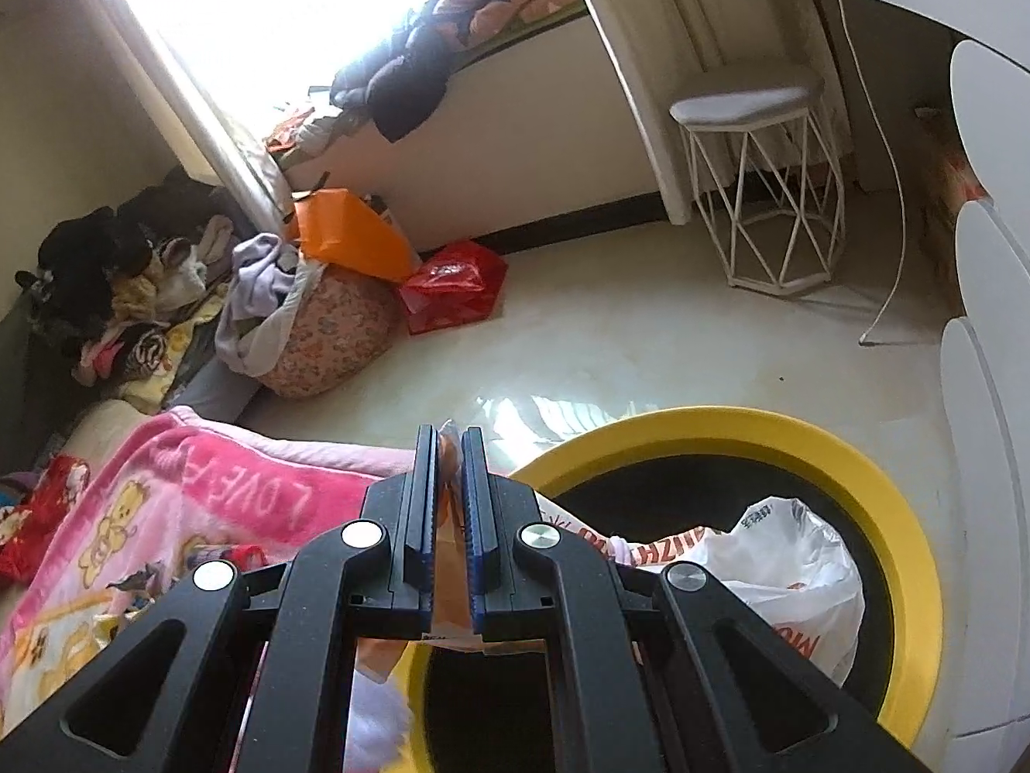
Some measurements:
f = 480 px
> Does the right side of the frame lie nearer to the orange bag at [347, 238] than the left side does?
no
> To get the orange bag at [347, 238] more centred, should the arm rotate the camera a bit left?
yes
